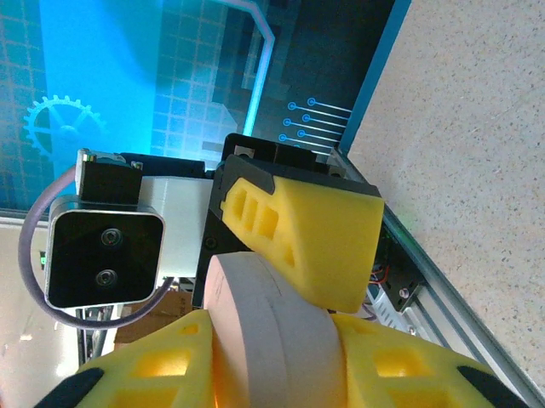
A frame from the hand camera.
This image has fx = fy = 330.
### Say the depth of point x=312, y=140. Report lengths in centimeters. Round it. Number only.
77

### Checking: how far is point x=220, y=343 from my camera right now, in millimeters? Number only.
79

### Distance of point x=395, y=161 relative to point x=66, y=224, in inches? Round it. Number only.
20

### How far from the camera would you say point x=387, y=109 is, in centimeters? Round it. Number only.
59

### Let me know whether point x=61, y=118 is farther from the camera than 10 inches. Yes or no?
Yes.

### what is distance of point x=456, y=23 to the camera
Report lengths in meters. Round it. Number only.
0.46

